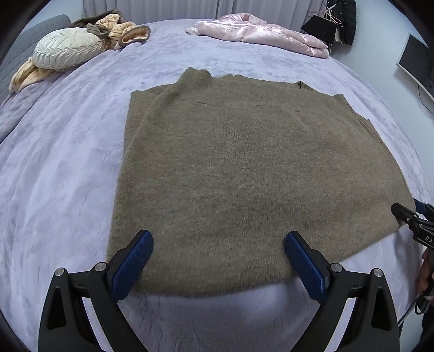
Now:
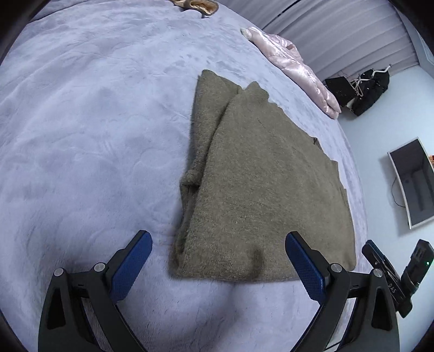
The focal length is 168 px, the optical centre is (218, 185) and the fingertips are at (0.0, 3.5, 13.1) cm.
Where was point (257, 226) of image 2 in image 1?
[197, 226]
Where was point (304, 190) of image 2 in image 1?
[281, 147]
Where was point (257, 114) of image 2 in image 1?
[197, 98]
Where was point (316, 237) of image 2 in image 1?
[325, 204]
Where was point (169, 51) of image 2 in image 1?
[104, 98]
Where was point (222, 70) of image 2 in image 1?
[159, 80]
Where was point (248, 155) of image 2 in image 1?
[179, 149]
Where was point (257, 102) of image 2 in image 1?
[196, 86]
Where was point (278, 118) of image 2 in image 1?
[232, 86]
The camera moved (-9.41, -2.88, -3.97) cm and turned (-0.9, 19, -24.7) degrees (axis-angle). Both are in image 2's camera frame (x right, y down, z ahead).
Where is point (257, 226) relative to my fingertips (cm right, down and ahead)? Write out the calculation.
In image 1: (197, 226)
Lens distortion: small
Without the rotation = (197, 226) rotated by (0.9, -19, 24.7) degrees = (120, 201)
Parallax in x = 120 − 257 = -137 px
Pixels from centre = 120 − 218 = -98 px
Depth = (focal length × move right − pixels from centre × move ahead) / parallax = (168 × (-9.41) − (-98) × (-3.97)) / (-137) = (-1580.88 − 389.06) / (-137) = -1969.94 / (-137) = 14.4 cm
Right of the camera ≈ 3.5 cm
Down from the camera ≈ 3.7 cm
Offset = (right, down, depth) − fingertips = (3.5, 3.7, 14.4) − (0.0, 3.5, 13.1) = (3.5, 0.2, 1.3) cm
Would the fingertips close on that exact spot? maybe
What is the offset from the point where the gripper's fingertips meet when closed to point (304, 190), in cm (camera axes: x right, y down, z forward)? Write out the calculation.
In image 1: (281, 147)
Lens distortion: small
Without the rotation = (281, 147) rotated by (0.9, -19, 24.7) degrees = (234, 164)
Parallax in x = 234 − 304 = -70 px
Pixels from centre = 234 − 218 = 16 px
Depth = (focal length × move right − pixels from centre × move ahead) / parallax = (168 × (-9.41) − 16 × (-3.97)) / (-70) = (-1580.88 − (-63.52)) / (-70) = -1517.36 / (-70) = 21.7 cm
Right of the camera ≈ 12.2 cm
Down from the camera ≈ 0.7 cm
Offset = (right, down, depth) − fingertips = (12.2, 0.7, 21.7) − (0.0, 3.5, 13.1) = (12.2, -2.8, 8.6) cm
Would the fingertips close on that exact spot? no
